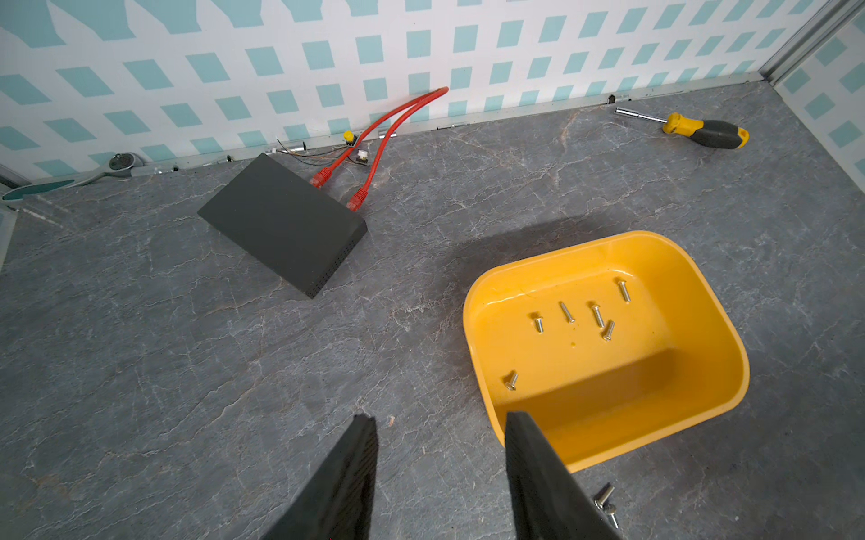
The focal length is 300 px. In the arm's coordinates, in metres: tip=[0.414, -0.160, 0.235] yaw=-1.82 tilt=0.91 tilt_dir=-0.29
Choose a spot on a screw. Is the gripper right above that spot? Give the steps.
Screw: at (608, 507)
Spot straight below the gripper: (424, 421)
Error right in the image ~ 0.167 m
Error up in the image ~ -0.067 m
Image right, in the arm's axes = (cos(yaw), sin(yaw)) = (cos(-1.82), sin(-1.82)) = (-0.247, -0.969)
Image up, in the arm's axes = (-sin(yaw), cos(yaw)) = (0.969, -0.247)
Move = error right * image right + error up * image up = 0.167 * (-0.247, -0.969) + (-0.067) * (0.969, -0.247) = (-0.106, -0.145) m
Goal = tip + move = (0.414, -0.160) + (-0.106, -0.145) = (0.308, -0.305) m
Distance to move = sqrt((-0.106)**2 + (-0.145)**2) = 0.180 m
Lined up (within 0.02 m)? 0.180 >= 0.02, so no
